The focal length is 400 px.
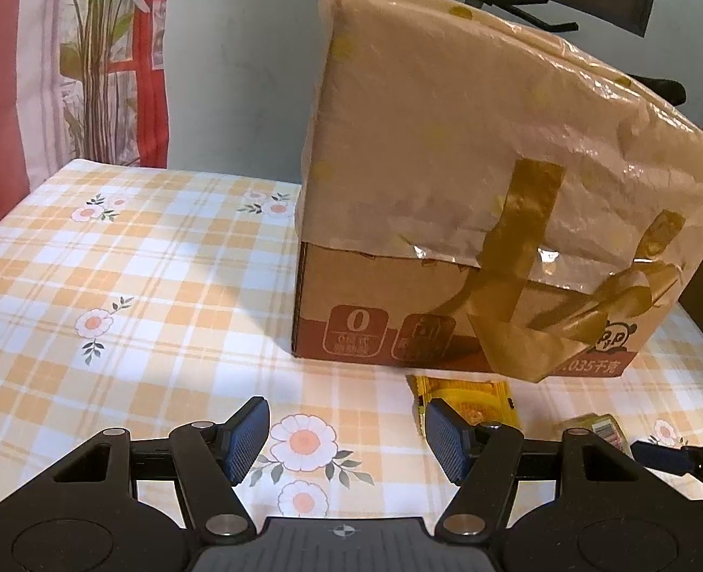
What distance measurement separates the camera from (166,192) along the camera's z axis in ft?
1.347

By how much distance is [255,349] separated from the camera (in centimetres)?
26.3

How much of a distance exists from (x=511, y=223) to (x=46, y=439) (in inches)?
11.43

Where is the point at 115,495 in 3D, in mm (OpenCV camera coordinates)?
(-44, 38, 59)

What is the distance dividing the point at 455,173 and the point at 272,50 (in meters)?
1.184

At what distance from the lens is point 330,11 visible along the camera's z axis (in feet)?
0.457

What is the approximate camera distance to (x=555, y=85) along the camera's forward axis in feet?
0.496

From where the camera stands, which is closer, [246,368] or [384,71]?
[384,71]

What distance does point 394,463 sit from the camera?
0.216m

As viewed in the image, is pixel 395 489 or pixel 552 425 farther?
pixel 552 425

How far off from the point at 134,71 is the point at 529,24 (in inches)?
50.11

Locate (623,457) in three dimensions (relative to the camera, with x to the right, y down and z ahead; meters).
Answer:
(0.063, 0.038, 0.071)

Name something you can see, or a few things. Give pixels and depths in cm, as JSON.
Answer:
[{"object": "tall cardboard box", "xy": [489, 204], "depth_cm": 19.3}, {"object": "orange packet", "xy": [473, 403], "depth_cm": 24.5}, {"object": "table", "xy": [84, 279], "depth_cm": 28.2}, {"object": "plant", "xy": [95, 52], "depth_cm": 44.6}]

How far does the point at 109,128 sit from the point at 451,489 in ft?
2.290

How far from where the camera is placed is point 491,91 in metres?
0.156

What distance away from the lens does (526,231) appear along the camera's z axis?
200mm

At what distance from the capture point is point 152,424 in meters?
0.204

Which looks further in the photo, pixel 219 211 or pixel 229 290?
pixel 219 211
